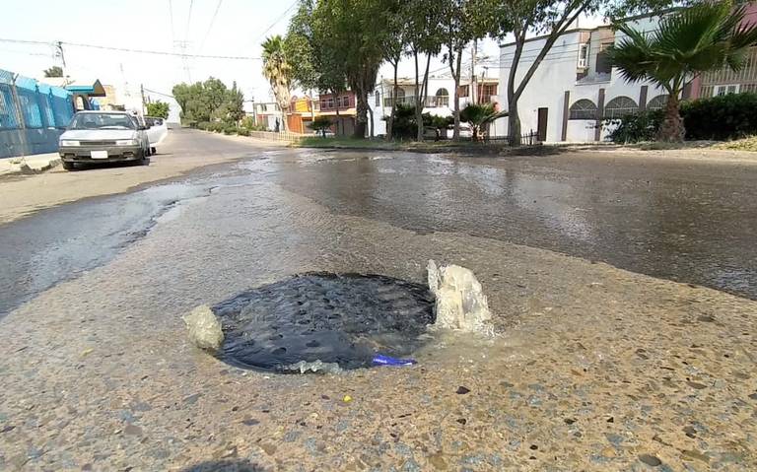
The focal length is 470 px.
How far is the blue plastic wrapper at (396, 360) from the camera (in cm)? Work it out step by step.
Opposite edges: (372, 357), (414, 364)
Actual size ≈ 21.2 cm
Size in pixels = √((414 − 372)² + (364 − 357)²) = 43 px
Distance = focal length × actual size ÷ size in pixels = 470 × 21.2 ÷ 43 = 231.7 cm
